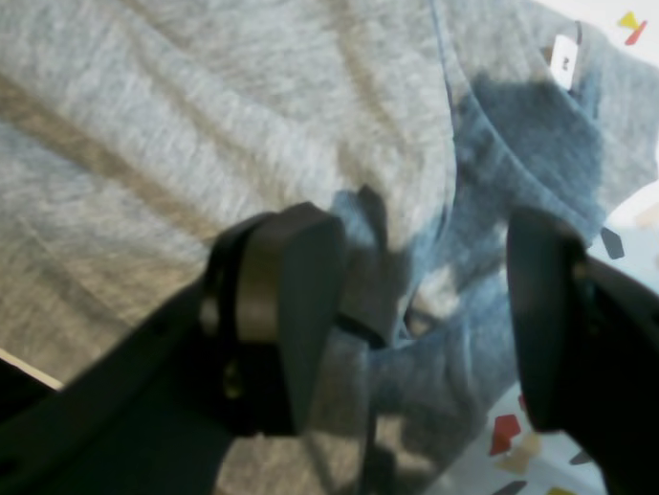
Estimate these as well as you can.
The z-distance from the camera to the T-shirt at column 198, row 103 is 16.9 cm.
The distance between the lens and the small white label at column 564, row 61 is 16.4 cm.
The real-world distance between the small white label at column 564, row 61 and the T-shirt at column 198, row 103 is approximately 11.8 cm.
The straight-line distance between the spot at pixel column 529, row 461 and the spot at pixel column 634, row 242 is 8.8 cm.
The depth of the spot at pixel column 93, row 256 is 16.1 cm.
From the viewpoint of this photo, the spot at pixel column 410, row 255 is 16.5 cm away.
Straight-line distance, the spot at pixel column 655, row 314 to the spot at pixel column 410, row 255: 9.7 cm.
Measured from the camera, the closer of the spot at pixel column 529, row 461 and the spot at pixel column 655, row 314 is the spot at pixel column 655, row 314.
